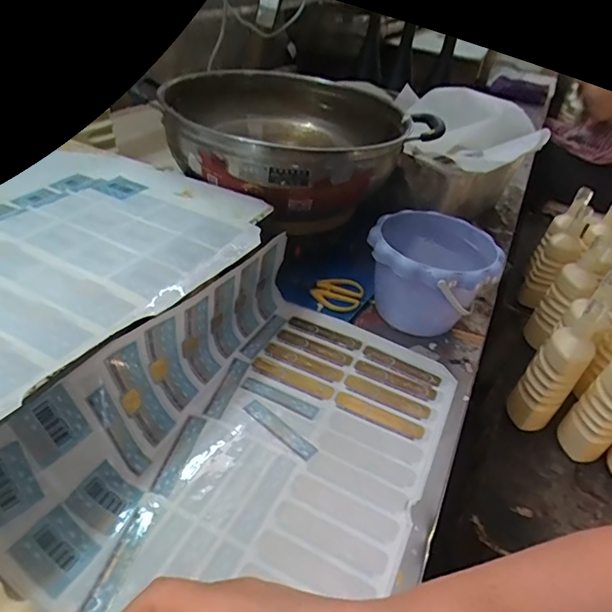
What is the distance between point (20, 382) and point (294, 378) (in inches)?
10.69

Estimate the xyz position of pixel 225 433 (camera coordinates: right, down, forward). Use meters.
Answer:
(-0.076, 0.119, 0.461)

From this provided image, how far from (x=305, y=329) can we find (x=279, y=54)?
4.628 feet

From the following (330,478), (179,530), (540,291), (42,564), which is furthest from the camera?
(540,291)

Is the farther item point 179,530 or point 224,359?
point 224,359

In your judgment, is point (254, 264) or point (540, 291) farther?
point (540, 291)

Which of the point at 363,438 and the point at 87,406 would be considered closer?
the point at 87,406

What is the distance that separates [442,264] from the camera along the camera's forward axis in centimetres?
67.6

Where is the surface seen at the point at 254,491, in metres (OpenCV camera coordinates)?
(-0.043, 0.157, 0.417)

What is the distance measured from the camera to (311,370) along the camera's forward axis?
543mm

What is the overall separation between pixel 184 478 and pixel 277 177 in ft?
1.06

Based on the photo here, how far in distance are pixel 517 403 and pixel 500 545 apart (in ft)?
0.86

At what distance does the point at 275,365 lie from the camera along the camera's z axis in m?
0.54

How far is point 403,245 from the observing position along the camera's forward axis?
70.1cm

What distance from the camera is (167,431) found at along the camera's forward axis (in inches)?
17.86

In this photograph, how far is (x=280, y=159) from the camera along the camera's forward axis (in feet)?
1.93

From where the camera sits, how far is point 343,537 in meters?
0.40

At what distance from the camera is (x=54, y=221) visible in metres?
0.48

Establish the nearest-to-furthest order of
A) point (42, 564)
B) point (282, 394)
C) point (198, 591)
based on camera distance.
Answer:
point (198, 591)
point (42, 564)
point (282, 394)

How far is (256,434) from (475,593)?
0.25 m

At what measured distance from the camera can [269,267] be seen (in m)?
0.58

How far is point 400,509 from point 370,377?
0.16 metres

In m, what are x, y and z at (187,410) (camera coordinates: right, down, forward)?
(-0.114, 0.101, 0.475)
